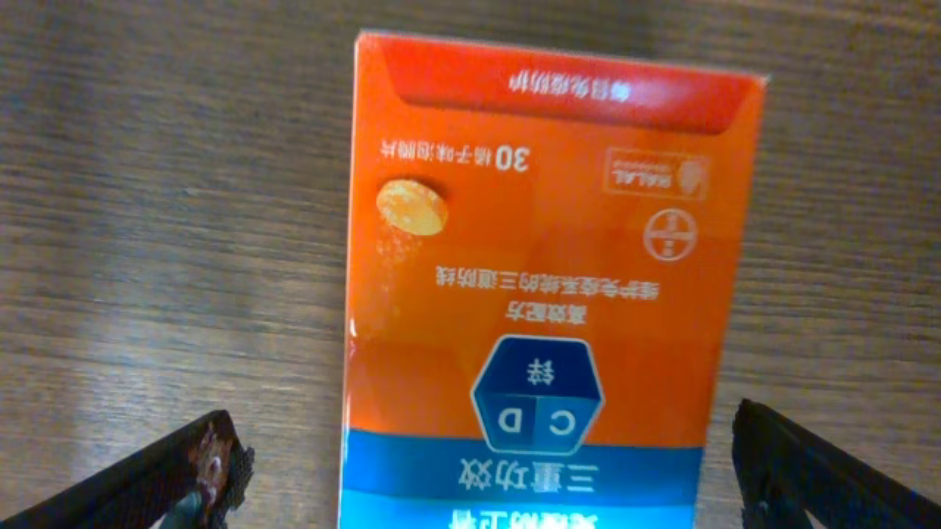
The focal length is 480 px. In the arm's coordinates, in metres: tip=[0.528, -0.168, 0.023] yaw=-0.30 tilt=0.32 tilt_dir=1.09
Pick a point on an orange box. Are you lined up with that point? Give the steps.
Orange box: at (552, 221)
Spot straight below the gripper: (465, 438)
Gap right in the picture ≈ 0.013 m
Gap up in the picture ≈ 0.043 m
Picture right, in the arm's axes = (cos(yaw), sin(yaw)) = (cos(-0.30), sin(-0.30)) = (0.955, -0.296)
Picture up, in the arm's axes = (-sin(yaw), cos(yaw)) = (0.296, 0.955)
Move = gap right * picture right + gap up * picture up = 0.013 * (0.955, -0.296) + 0.043 * (0.296, 0.955) = (0.025, 0.037) m
Target = tip + move = (0.528, -0.168) + (0.025, 0.037) = (0.553, -0.131) m
Distance to move = sqrt(0.025^2 + 0.037^2) = 0.045 m
Lined up (within 0.02 m)? 0.045 >= 0.02, so no
